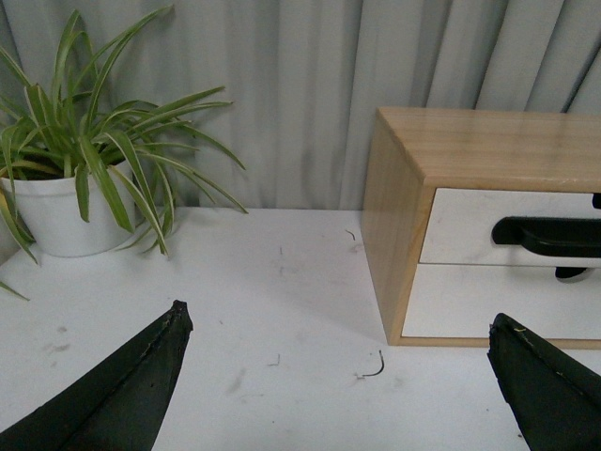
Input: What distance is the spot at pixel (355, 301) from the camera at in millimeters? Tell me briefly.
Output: Its depth is about 499 mm.
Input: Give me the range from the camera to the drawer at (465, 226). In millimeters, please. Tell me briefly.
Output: Somewhere near 341 mm.
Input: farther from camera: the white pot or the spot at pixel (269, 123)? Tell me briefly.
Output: The spot at pixel (269, 123) is further.
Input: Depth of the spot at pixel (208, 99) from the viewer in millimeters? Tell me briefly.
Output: Looks like 588 mm.
